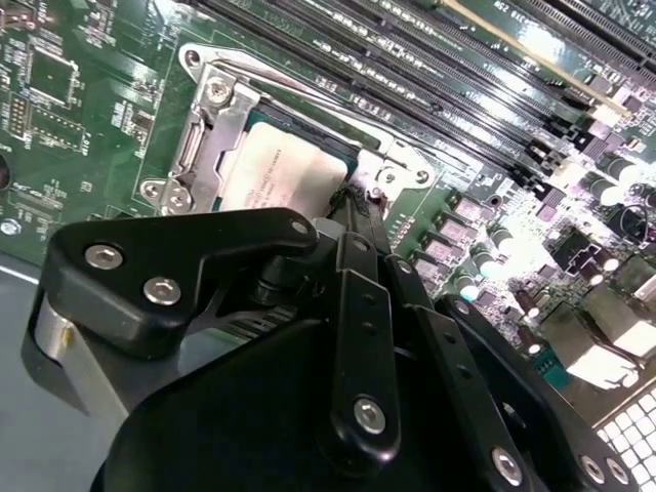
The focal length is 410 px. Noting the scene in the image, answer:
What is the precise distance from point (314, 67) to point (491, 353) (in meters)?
0.11

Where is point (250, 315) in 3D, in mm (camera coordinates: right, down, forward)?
(-20, 19, 109)

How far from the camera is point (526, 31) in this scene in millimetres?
133

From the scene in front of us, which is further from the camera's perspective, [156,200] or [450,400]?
[156,200]

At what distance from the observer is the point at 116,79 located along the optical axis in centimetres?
14.7

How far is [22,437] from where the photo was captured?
241mm

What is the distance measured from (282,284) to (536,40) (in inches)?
4.58

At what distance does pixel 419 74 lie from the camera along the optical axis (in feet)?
0.46

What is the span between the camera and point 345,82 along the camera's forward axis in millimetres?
142

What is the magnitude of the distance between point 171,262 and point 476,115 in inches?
4.67

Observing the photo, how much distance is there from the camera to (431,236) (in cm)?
17.0

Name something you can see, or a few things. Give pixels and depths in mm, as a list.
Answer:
- cpu (275,180): 154 mm

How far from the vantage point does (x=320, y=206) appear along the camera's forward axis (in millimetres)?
161

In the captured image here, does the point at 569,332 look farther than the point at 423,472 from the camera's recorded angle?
Yes

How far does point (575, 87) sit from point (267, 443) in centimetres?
13.8

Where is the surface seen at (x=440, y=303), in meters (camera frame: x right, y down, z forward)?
(0.035, 0.019, 0.124)

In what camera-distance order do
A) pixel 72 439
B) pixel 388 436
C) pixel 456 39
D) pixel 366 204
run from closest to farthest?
pixel 388 436
pixel 456 39
pixel 366 204
pixel 72 439

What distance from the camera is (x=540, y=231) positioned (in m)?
0.17
